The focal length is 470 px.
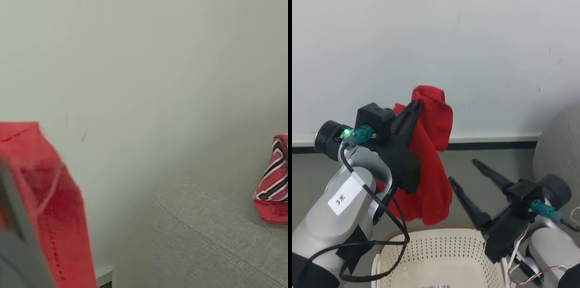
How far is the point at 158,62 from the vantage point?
763 millimetres

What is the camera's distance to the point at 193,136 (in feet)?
2.940

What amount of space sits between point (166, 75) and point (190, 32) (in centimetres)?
7.4

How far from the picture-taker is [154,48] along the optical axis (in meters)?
0.745

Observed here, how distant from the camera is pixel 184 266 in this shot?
1.893 feet

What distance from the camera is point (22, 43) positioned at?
572mm

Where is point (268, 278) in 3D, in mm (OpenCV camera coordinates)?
(118, 134, 529)

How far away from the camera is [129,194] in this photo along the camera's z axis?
2.716 ft

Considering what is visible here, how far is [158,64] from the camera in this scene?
30.11 inches

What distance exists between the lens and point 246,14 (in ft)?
2.866

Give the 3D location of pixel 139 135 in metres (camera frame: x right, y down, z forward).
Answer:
(-0.008, -0.014, 0.793)

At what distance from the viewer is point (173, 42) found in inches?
30.38

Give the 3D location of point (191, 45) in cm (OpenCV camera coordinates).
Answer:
(6.9, -15.4, 80.3)
